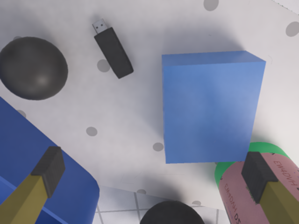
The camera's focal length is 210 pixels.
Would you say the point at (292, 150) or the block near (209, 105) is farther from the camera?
The point at (292, 150)
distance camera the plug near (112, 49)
14.3 cm
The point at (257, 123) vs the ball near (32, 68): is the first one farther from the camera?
Yes
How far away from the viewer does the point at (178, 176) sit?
20.5 cm
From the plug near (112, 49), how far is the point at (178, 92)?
5.3 cm
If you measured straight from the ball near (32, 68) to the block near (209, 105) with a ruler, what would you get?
10.7 cm
